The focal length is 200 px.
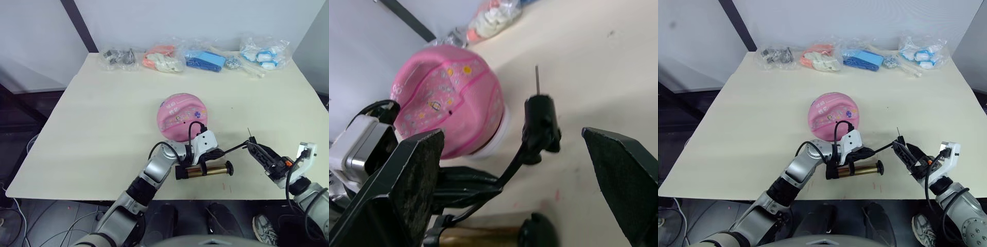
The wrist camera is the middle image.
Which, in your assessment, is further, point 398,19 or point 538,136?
point 398,19

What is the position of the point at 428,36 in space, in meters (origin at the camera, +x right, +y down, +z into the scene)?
(-0.329, -0.430, 1.009)

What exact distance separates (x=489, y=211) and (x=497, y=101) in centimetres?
14.2

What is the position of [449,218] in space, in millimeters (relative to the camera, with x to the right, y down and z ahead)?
(-58, 127, 262)

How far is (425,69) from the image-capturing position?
0.919ft

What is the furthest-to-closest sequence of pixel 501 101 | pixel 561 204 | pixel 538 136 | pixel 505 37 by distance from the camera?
pixel 505 37, pixel 501 101, pixel 561 204, pixel 538 136

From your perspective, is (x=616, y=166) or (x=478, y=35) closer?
(x=616, y=166)

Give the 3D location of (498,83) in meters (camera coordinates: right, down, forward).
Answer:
(0.007, -0.053, 0.284)

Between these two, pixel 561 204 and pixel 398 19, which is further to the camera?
pixel 398 19

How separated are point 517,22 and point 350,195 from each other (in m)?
0.505

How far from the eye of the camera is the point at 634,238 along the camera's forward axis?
0.221 ft

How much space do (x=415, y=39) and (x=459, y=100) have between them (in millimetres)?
940

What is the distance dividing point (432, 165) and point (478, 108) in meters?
0.175

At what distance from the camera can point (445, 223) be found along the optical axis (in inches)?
10.02

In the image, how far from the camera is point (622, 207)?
0.073 metres

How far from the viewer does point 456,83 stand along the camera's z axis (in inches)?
9.83

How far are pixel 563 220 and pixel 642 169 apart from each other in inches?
5.59

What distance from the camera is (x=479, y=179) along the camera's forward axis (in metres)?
0.172

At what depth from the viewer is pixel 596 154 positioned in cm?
9.2

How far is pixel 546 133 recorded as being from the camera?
0.099 meters

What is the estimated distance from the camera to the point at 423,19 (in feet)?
3.093

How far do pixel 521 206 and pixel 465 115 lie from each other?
5.49 inches

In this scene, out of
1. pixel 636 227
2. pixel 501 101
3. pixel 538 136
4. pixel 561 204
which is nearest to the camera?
pixel 636 227
